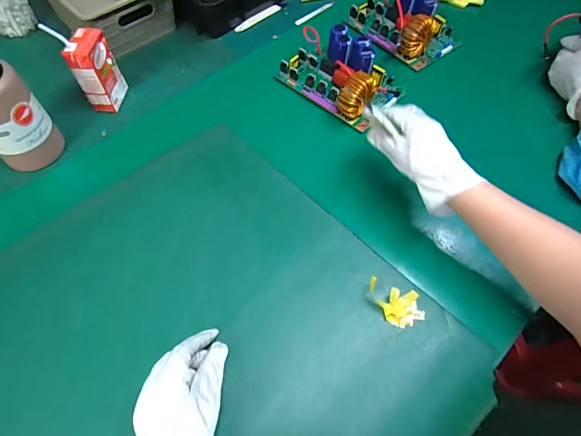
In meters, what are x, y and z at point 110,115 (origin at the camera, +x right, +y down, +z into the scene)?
(-0.298, -0.169, 0.577)

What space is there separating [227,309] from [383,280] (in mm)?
196

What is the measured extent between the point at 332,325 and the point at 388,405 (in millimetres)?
98

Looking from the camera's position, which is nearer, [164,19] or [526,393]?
[164,19]

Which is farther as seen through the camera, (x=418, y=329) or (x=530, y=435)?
(x=530, y=435)

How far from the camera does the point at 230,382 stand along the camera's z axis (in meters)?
0.382

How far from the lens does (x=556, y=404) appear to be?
35.32 inches

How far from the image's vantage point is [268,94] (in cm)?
60.4

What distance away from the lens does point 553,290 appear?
1.177ft

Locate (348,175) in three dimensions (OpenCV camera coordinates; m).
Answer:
(0.087, -0.064, 0.545)

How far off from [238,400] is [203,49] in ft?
1.993

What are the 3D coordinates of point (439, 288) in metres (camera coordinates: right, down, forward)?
(0.194, 0.092, 0.471)

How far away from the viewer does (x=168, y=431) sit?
0.309 m

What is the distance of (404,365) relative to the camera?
0.396 metres

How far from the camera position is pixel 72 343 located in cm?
39.7

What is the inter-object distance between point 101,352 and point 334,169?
39.7 centimetres

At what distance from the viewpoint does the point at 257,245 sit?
0.462m

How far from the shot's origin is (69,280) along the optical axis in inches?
17.06

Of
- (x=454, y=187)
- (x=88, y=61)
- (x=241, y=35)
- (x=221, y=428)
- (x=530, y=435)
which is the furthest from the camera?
(x=530, y=435)

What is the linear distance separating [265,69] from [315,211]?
300mm

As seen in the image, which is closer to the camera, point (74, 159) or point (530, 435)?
point (74, 159)

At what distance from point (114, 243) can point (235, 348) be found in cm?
21.4

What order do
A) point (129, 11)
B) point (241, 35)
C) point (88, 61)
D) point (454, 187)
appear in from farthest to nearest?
point (241, 35) > point (129, 11) > point (88, 61) > point (454, 187)
